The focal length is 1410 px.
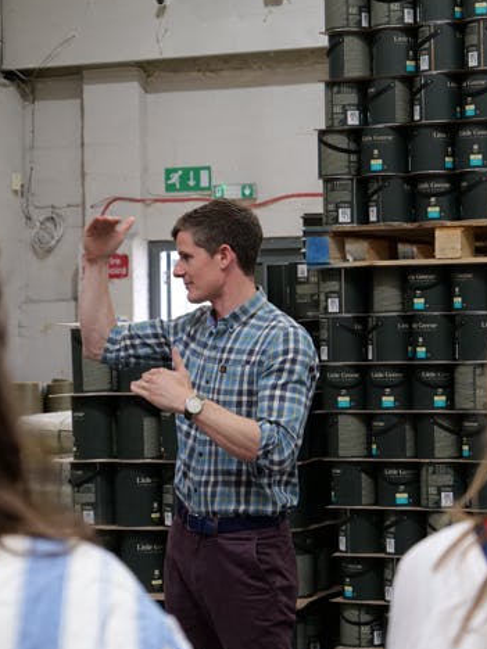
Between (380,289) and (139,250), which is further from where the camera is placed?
(139,250)

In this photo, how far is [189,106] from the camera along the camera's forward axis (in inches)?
472

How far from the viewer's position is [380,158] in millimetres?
6130

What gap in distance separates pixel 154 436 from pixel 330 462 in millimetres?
802

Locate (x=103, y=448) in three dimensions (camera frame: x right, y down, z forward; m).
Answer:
(-0.64, 0.57, 6.46)

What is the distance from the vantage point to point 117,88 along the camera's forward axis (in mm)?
12120

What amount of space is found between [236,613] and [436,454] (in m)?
1.83

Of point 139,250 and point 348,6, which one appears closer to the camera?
point 348,6

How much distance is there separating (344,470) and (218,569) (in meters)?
1.78

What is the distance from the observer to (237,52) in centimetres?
1149

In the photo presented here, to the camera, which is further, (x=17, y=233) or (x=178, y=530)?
(x=17, y=233)

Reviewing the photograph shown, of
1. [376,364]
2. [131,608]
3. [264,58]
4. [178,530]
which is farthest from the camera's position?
[264,58]

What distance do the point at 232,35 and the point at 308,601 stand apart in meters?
6.40

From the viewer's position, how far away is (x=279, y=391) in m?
4.45

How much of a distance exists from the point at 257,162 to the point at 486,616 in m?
10.4

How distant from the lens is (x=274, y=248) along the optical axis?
11645mm

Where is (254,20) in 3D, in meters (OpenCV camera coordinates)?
(0.09, -2.44, 11.43)

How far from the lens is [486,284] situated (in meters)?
6.00

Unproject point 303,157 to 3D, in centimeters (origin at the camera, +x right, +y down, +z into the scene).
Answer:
(48, -135, 1149)

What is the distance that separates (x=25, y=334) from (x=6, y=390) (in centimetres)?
1123

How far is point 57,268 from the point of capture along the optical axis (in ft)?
40.8

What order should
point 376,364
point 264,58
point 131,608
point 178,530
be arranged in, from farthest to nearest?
point 264,58
point 376,364
point 178,530
point 131,608

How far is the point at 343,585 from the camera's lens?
20.6ft
